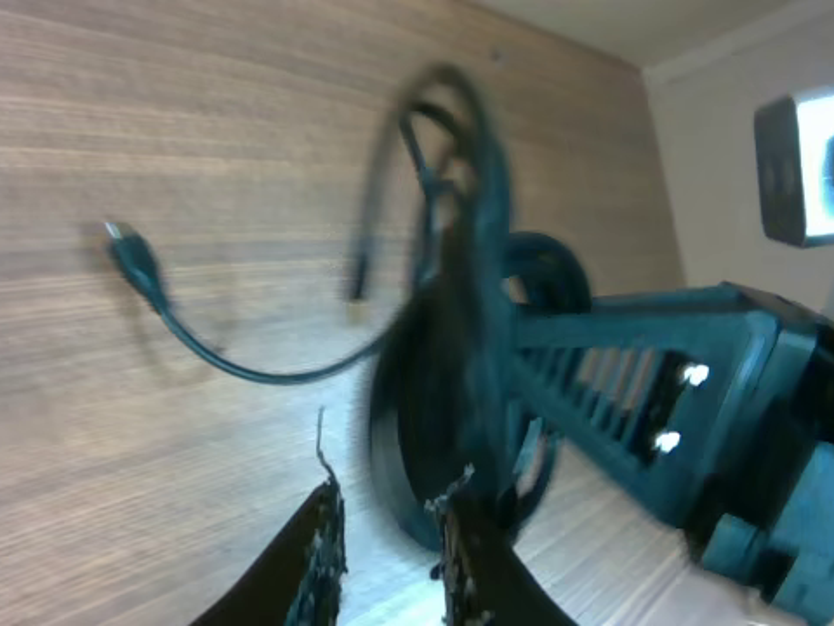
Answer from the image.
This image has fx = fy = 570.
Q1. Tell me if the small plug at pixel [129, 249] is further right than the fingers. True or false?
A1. False

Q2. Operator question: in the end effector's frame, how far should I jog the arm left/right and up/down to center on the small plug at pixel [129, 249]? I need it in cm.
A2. Left by 14 cm, down by 3 cm

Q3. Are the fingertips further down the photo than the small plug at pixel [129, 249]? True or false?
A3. True

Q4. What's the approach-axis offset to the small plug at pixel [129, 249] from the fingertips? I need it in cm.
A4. 21 cm

